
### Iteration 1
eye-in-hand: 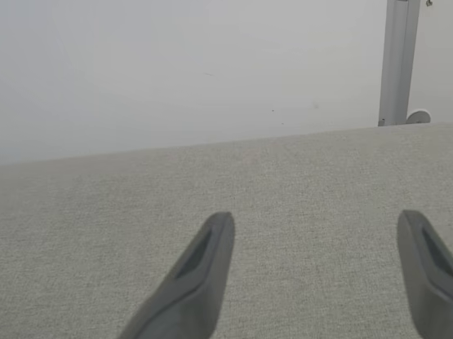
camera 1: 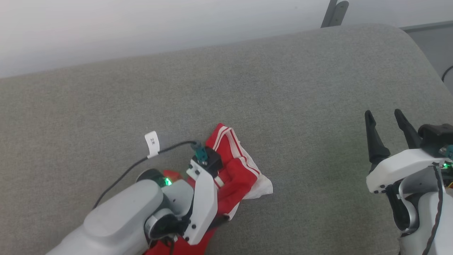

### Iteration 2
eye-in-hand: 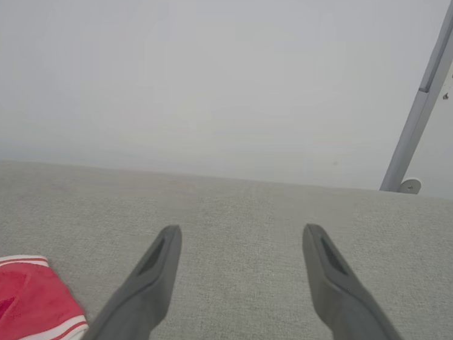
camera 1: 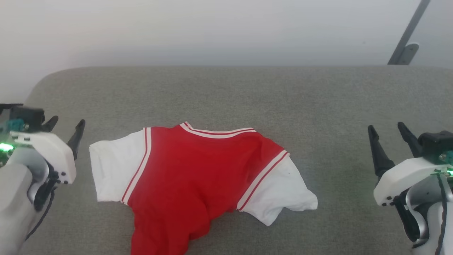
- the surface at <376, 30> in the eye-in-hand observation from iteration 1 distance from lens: 53 cm.
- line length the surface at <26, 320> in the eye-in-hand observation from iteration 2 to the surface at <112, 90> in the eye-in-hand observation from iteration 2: 43 cm.
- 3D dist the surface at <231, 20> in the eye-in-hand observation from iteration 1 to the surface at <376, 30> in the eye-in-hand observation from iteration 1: 20 cm.
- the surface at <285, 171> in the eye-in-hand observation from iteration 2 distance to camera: 61 cm.
